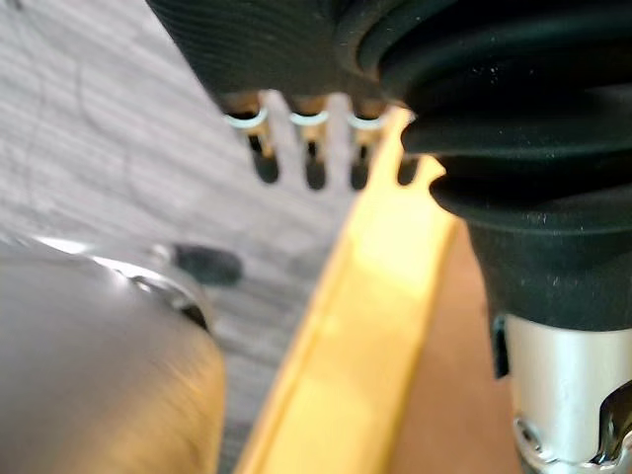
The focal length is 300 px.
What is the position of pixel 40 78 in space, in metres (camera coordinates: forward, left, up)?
(0.463, 0.449, 0.265)

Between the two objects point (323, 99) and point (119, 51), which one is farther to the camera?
point (119, 51)

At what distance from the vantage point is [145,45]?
526 mm

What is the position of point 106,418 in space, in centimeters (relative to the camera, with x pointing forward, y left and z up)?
(11.3, 8.3, -6.5)

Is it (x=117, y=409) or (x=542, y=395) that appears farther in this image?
(x=117, y=409)

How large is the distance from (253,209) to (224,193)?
0.197 ft

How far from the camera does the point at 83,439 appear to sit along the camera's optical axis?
3.99 inches

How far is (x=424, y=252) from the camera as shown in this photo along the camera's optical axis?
45.4 centimetres

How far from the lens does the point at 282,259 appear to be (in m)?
0.584

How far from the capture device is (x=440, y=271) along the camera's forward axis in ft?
1.417

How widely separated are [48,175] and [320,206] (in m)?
0.447

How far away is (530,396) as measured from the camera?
73 mm

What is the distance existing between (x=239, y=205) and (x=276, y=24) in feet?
1.702

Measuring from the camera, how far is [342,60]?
75mm

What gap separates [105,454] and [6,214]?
20.76 inches

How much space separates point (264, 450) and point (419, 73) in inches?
16.25

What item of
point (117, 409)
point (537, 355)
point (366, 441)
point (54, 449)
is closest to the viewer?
point (537, 355)

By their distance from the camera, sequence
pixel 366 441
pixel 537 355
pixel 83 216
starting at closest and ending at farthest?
pixel 537 355 → pixel 366 441 → pixel 83 216

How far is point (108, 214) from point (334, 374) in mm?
433

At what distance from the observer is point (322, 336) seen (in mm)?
393

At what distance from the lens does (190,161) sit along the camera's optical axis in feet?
1.775

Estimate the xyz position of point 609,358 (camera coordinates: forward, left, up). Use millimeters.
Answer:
(61, -58, -23)

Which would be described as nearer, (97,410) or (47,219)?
(97,410)
